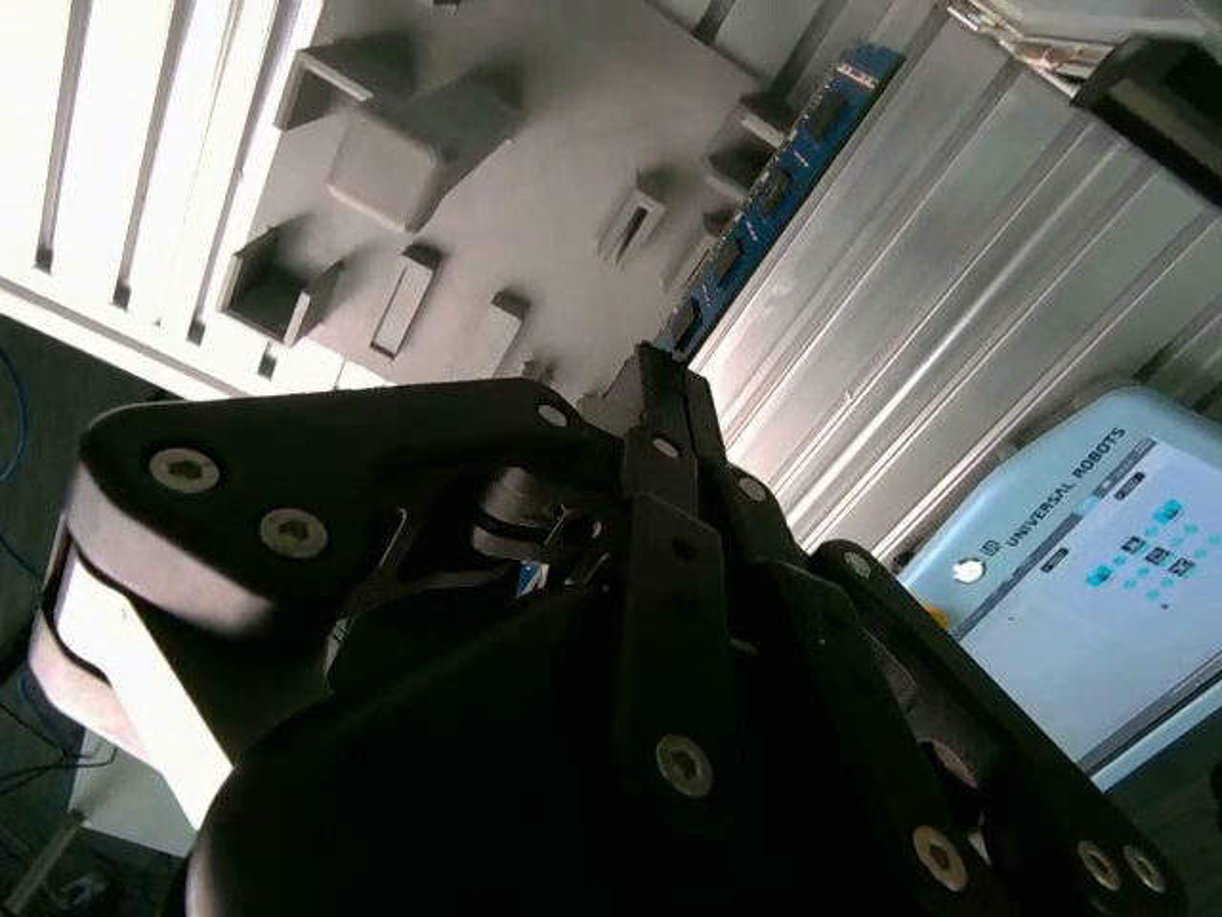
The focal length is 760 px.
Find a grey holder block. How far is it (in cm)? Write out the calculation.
Position in the image: (264, 297)
Edges: (231, 259), (326, 313)
Size in the image = sqrt((326 - 231)^2 + (313 - 259)^2) = 109 px
Physical size ≈ 4.7 cm
Distance from the camera = focal length * physical size / size in the image = 760 * 4.7 / 109 = 32.8 cm
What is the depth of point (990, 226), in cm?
34.8
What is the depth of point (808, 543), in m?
0.449
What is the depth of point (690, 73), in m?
0.317
